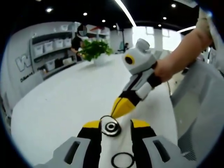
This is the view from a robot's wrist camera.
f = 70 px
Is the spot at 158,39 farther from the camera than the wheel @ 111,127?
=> Yes.
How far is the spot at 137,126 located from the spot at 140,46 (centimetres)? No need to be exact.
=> It's about 16 cm.
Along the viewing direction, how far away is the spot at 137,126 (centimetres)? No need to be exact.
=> Estimated at 8 cm.
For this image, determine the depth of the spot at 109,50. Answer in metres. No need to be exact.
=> Estimated at 0.71 m.
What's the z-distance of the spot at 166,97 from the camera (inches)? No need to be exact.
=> It's about 10 in away.
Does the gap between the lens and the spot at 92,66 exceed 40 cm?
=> Yes.
